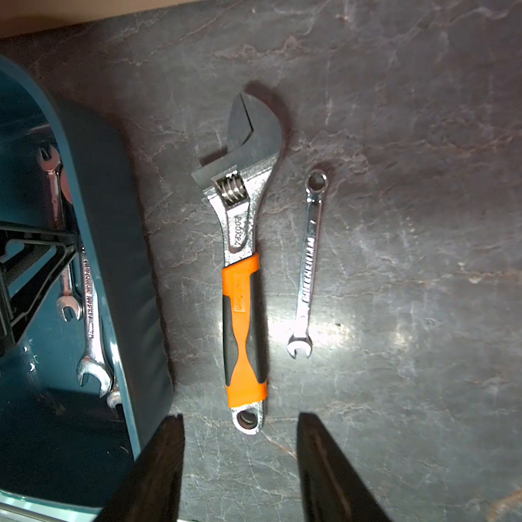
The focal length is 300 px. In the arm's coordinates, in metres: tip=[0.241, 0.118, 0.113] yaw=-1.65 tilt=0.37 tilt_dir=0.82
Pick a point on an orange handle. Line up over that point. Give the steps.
Orange handle: at (246, 370)
Going straight down, the gripper lands at: (286, 308)
Offset right in the picture ≈ -0.023 m
Offset up in the picture ≈ -0.038 m
Picture right, in the arm's axes = (cos(yaw), sin(yaw)) = (cos(-1.65), sin(-1.65)) = (-0.079, -0.997)
Picture up, in the arm's axes = (-sin(yaw), cos(yaw)) = (0.997, -0.079)
Move = offset right * picture right + offset up * picture up = -0.023 * (-0.079, -0.997) + (-0.038) * (0.997, -0.079) = (-0.036, 0.026) m
Goal = tip + move = (0.241, 0.118) + (-0.036, 0.026) = (0.205, 0.144) m
Length of the move = sqrt((-0.036)^2 + 0.026^2) = 0.044 m
Lined up before the move (within 0.02 m)? 0.044 >= 0.02, so no
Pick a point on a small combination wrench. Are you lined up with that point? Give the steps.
Small combination wrench: at (299, 344)
Going straight down, the gripper lands at: (286, 308)
Offset right in the picture ≈ 0.010 m
Offset up in the picture ≈ -0.021 m
Picture right, in the arm's axes = (cos(yaw), sin(yaw)) = (cos(-1.65), sin(-1.65)) = (-0.079, -0.997)
Picture up, in the arm's axes = (-sin(yaw), cos(yaw)) = (0.997, -0.079)
Move = offset right * picture right + offset up * picture up = 0.010 * (-0.079, -0.997) + (-0.021) * (0.997, -0.079) = (-0.022, -0.008) m
Goal = tip + move = (0.241, 0.118) + (-0.022, -0.008) = (0.219, 0.110) m
Length of the move = sqrt((-0.022)^2 + (-0.008)^2) = 0.023 m
Lined up (within 0.02 m)? 0.023 >= 0.02, so no
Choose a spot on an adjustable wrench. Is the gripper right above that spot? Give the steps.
Adjustable wrench: at (234, 179)
Going straight down, the gripper lands at: (286, 308)
Offset right in the picture ≈ -0.031 m
Offset up in the picture ≈ 0.075 m
Picture right, in the arm's axes = (cos(yaw), sin(yaw)) = (cos(-1.65), sin(-1.65)) = (-0.079, -0.997)
Picture up, in the arm's axes = (-sin(yaw), cos(yaw)) = (0.997, -0.079)
Move = offset right * picture right + offset up * picture up = -0.031 * (-0.079, -0.997) + 0.075 * (0.997, -0.079) = (0.077, 0.025) m
Goal = tip + move = (0.241, 0.118) + (0.077, 0.025) = (0.318, 0.143) m
Length of the move = sqrt(0.077^2 + 0.025^2) = 0.081 m
Lined up (within 0.02 m)? 0.081 >= 0.02, so no
